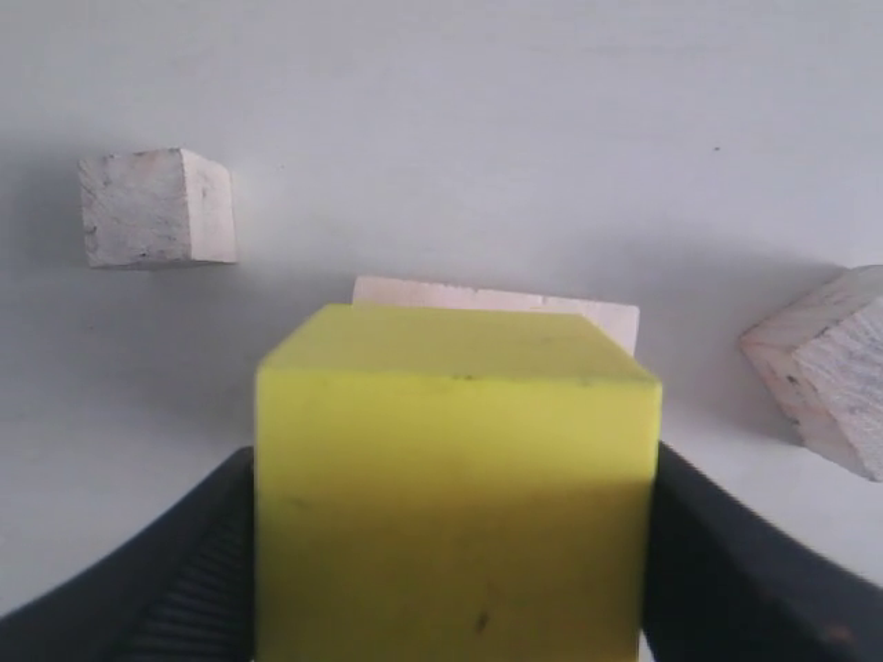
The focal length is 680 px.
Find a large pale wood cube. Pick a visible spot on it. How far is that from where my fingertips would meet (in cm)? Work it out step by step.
Where the fingertips would meet: pixel (447, 496), depth ≈ 12.0 cm
Large pale wood cube: pixel (157, 207), depth ≈ 23.8 cm
Forward = object depth - fingertip depth = 23.8 - 12.0 = 11.8 cm
Right of the fingertips ≈ -9.9 cm
Down from the fingertips ≈ -6.8 cm
Straight-line distance = √(forward² + right² + down²) = √(11.8² + (-9.9)² + (-6.8)²) = 16.8 cm
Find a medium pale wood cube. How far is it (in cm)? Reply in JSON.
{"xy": [614, 317], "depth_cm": 18.5}
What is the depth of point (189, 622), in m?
0.08
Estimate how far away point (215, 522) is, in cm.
8.7
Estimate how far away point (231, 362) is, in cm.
28.1
